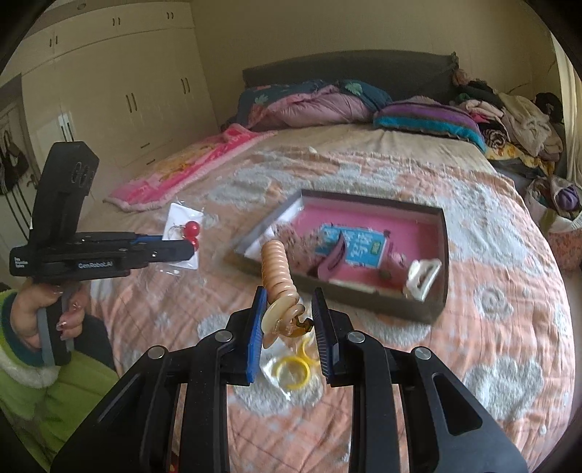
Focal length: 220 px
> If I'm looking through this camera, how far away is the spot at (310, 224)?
43.0 centimeters.
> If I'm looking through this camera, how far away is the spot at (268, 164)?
74.2 centimeters.
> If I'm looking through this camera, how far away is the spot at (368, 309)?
25.6 centimeters.
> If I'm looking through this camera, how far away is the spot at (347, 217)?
42.3 centimeters.
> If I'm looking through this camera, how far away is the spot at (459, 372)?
15.9 centimeters.
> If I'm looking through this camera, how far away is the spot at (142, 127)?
181.1 centimeters.
